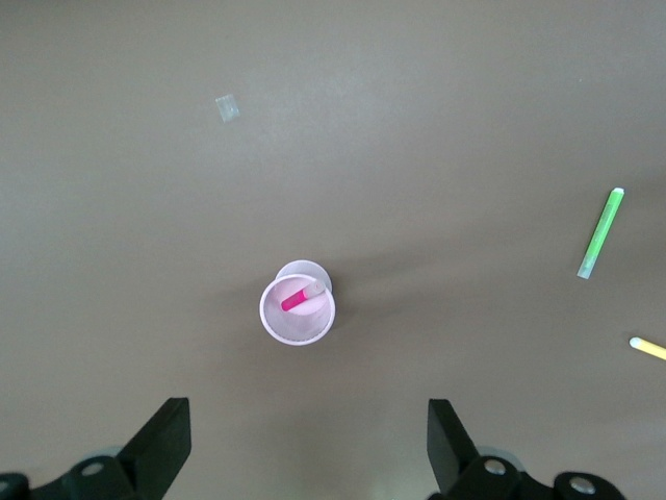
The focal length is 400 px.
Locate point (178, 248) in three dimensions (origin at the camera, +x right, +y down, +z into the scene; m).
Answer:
(-0.222, -0.009, 0.566)

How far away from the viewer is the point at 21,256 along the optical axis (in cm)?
56.6

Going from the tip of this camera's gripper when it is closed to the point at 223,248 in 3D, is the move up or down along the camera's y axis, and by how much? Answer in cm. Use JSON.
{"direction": "up", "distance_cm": 7.1}

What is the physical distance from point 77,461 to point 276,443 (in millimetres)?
317

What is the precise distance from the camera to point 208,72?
52.0 centimetres

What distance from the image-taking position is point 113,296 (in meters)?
0.579

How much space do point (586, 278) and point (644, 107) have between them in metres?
0.239

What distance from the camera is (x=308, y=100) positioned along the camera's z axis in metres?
0.528

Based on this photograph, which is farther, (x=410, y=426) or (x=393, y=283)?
(x=410, y=426)

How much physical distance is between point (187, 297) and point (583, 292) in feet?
1.881

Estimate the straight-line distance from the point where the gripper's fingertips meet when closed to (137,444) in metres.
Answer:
0.067

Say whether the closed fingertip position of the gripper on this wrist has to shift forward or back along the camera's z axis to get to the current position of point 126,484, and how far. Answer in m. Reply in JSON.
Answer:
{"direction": "back", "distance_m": 0.068}

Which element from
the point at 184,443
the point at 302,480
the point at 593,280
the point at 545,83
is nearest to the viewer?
the point at 184,443

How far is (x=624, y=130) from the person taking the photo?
0.538 metres

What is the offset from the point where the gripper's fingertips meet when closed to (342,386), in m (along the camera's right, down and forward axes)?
(0.020, 0.138, 0.445)

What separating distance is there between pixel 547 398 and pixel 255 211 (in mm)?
522

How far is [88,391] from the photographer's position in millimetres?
608

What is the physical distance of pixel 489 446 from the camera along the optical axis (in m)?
0.632

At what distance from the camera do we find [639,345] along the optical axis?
1.932 feet

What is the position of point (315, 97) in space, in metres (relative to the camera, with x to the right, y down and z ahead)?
(-0.027, -0.206, 0.527)

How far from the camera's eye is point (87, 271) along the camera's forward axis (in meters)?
0.571

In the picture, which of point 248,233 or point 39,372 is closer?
point 248,233

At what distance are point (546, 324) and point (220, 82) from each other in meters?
0.570

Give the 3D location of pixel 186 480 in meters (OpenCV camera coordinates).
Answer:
(-0.239, 0.362, 0.640)

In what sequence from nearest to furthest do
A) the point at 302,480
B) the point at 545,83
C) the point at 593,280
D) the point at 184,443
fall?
1. the point at 184,443
2. the point at 545,83
3. the point at 593,280
4. the point at 302,480

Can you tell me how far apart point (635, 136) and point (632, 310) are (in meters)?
0.249

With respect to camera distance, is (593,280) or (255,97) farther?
(593,280)
